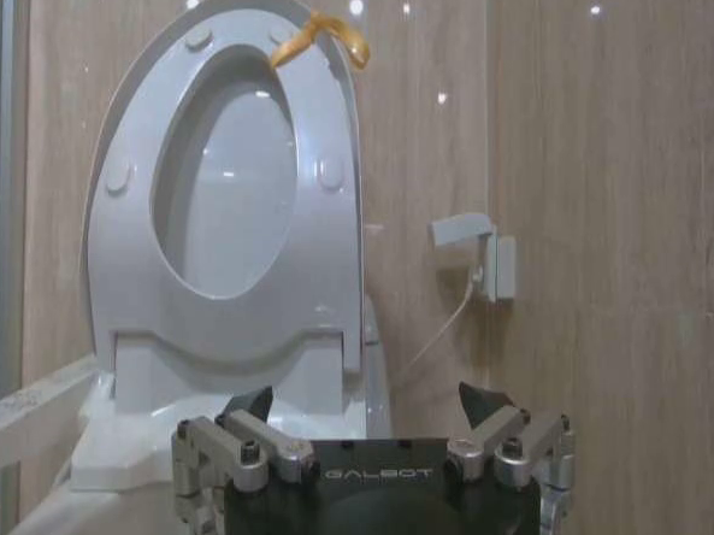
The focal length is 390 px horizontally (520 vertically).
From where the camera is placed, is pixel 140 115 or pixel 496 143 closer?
pixel 140 115

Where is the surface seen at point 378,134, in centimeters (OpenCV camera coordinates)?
(4.5, -21.6, 84.4)

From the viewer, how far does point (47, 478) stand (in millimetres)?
775

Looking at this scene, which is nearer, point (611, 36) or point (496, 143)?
point (611, 36)

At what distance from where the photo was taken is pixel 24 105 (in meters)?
0.868

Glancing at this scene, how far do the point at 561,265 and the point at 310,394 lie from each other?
0.377m

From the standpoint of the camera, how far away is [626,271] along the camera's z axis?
0.416 metres

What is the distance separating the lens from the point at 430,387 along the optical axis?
77.5 centimetres

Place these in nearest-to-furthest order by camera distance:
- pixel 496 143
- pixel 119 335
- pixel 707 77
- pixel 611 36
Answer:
pixel 707 77 → pixel 611 36 → pixel 119 335 → pixel 496 143

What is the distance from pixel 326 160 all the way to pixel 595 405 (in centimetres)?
41.1

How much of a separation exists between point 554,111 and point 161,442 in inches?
25.20

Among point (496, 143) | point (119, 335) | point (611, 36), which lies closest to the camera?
point (611, 36)

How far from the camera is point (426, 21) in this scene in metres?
0.865

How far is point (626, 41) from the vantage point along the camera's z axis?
1.362ft

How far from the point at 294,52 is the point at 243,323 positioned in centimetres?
31.5

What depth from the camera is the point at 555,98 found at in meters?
0.572

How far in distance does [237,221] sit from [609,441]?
1.755 feet

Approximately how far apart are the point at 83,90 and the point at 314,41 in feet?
2.073

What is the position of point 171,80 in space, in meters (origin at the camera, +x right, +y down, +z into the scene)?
(-0.282, -0.213, 0.584)

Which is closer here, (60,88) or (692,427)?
(692,427)

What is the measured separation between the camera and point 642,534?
0.388m

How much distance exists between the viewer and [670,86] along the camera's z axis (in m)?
0.357

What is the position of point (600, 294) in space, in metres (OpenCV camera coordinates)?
(0.290, 0.024, 0.464)
